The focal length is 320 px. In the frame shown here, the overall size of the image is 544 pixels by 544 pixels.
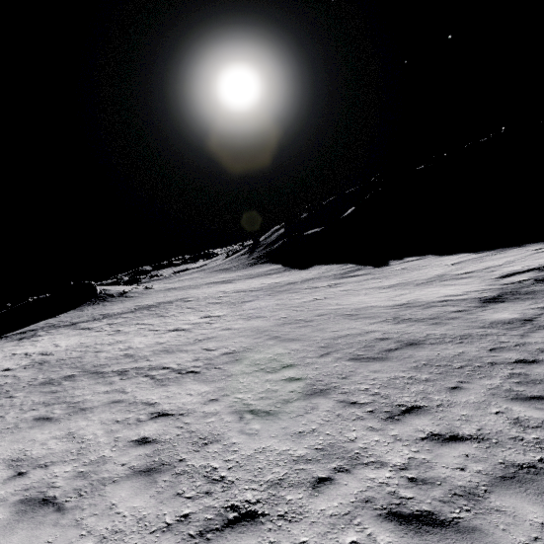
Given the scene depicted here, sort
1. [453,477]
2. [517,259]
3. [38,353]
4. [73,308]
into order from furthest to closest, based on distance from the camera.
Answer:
1. [73,308]
2. [517,259]
3. [38,353]
4. [453,477]

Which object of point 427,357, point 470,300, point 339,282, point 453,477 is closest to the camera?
point 453,477

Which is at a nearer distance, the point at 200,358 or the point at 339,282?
the point at 200,358

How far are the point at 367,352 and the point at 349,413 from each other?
3.66 m

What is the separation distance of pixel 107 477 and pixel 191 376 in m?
4.83

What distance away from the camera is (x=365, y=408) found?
7.29m

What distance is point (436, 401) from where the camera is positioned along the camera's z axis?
23.5ft

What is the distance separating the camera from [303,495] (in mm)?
4948

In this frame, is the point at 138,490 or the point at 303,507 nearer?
the point at 303,507

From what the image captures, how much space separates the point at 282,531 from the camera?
434cm

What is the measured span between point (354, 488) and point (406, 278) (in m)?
20.0

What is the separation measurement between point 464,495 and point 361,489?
1365mm

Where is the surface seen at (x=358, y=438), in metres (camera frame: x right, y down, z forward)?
(1.62, 3.17, 6.24)

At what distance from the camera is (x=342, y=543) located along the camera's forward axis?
13.5ft

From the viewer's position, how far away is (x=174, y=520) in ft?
15.3

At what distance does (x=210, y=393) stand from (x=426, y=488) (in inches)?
225

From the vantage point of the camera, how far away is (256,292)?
29.9 m

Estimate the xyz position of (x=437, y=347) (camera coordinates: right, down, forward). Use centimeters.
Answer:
(507, 233, 1017)

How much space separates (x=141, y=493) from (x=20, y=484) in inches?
103

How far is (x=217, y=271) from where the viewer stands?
229ft

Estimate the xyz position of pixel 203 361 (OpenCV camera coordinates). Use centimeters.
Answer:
(-261, 342, 1198)

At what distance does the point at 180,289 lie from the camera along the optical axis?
45.3 meters

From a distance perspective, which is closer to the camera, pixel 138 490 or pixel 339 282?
pixel 138 490
